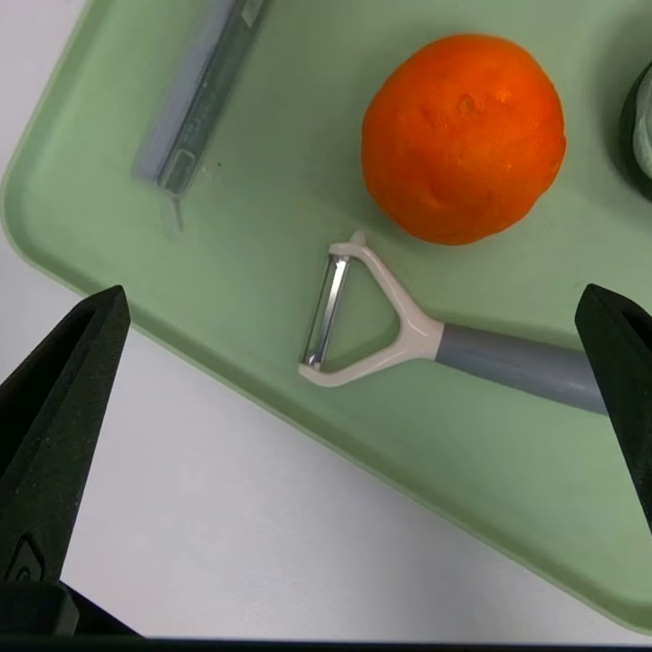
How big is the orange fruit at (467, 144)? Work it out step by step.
Actual size ≈ 6.7 cm
Endpoints: (395, 71), (531, 208)
Size in pixels = √((531 - 395)² + (208 - 71)²) = 193 px
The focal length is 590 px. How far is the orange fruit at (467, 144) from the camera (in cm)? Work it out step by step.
Distance from the camera = focal length × actual size / size in pixels = 590 × 6.7 / 193 = 20.5 cm
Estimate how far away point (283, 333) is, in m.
0.28
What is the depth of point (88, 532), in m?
0.30
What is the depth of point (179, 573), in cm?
29.5
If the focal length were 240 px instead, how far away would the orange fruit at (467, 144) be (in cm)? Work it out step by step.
Distance from the camera = focal length × actual size / size in pixels = 240 × 6.7 / 193 = 8.3 cm
